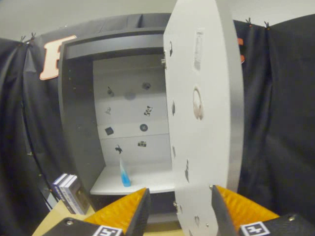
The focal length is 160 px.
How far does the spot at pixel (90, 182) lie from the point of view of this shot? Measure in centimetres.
I'd say 55.4 cm.

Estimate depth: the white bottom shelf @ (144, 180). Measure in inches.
Close to 23.5 in.

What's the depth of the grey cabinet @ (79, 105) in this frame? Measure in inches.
The grey cabinet @ (79, 105) sits about 23.3 in away.

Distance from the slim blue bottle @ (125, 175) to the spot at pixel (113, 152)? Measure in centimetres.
~23.3 cm

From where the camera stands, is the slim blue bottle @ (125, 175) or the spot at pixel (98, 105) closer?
Going with the slim blue bottle @ (125, 175).

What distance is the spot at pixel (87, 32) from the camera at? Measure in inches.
I'd say 32.1 in.

